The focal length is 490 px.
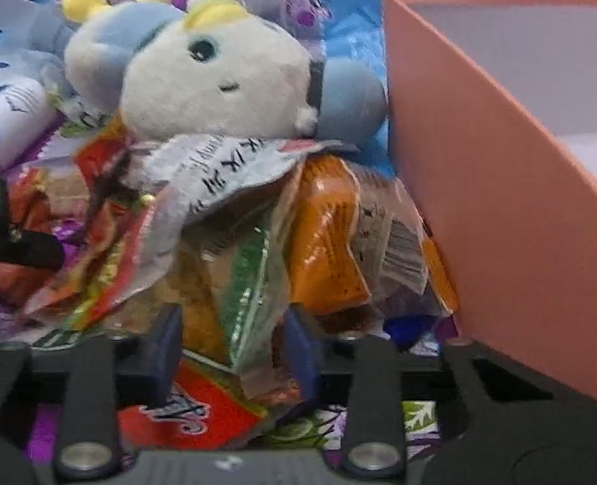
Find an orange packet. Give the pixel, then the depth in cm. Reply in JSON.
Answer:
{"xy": [331, 238], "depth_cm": 20.5}

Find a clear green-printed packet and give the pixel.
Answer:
[224, 291]

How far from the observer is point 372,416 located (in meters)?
0.071

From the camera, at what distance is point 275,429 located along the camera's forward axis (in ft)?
0.604

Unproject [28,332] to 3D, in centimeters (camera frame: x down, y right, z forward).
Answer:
(4.4, -12.1, 19.7)

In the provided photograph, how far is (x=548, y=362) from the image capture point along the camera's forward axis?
125mm

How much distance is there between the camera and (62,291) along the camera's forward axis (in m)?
0.194

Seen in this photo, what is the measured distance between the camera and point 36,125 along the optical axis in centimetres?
38.9

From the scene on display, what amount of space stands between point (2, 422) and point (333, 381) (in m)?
0.061

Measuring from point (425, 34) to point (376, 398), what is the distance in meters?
0.184

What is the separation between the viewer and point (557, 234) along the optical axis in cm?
11.7

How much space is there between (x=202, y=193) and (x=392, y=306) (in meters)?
0.105

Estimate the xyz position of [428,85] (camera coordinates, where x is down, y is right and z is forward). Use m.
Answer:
(-0.072, 0.063, 0.218)

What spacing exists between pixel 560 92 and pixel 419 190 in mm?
167

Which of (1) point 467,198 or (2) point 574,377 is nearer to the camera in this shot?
(2) point 574,377

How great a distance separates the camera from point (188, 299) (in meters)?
0.185

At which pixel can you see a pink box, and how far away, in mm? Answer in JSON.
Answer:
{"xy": [523, 211], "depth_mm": 137}

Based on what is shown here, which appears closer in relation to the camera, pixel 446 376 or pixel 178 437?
pixel 446 376

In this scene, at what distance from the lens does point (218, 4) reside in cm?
29.4
